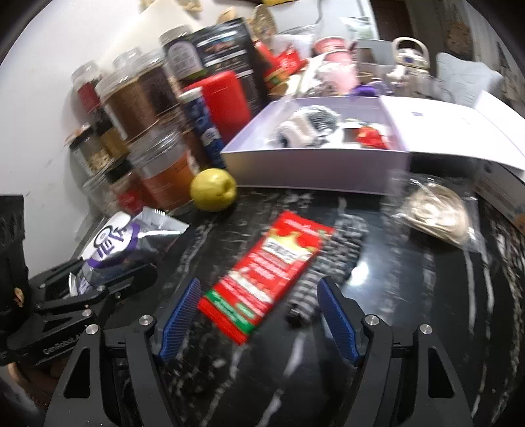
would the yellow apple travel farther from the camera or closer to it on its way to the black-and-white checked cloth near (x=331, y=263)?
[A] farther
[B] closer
[B] closer
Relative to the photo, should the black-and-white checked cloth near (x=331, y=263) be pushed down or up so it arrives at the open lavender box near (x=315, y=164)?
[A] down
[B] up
[B] up
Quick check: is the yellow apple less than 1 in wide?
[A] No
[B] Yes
[A] No
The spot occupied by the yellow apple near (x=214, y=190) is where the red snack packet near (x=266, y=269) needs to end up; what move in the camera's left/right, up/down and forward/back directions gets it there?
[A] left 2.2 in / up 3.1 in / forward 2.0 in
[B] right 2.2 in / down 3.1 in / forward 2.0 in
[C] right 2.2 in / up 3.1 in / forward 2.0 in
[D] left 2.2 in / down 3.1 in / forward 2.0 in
[A] left 2.2 in / up 3.1 in / forward 2.0 in
